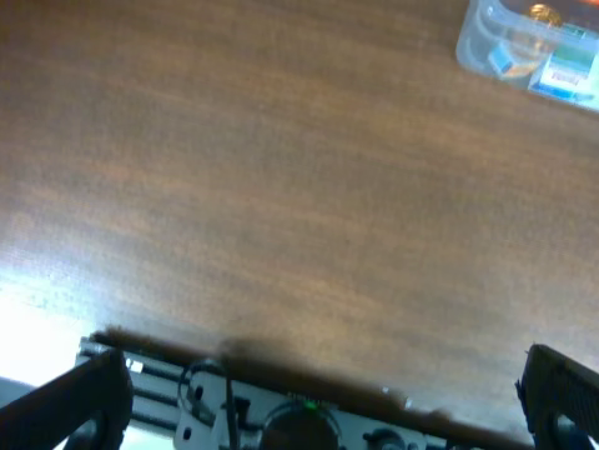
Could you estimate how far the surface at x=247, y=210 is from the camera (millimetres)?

It's about 365mm away.

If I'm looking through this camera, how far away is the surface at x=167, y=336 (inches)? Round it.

14in from the camera.

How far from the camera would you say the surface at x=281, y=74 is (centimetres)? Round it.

It's roughly 37cm from the lens.

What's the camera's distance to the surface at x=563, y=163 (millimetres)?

The surface at x=563, y=163 sits about 344mm away.

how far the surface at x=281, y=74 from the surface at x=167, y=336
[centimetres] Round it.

My estimate is 25cm.

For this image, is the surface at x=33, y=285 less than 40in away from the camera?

yes

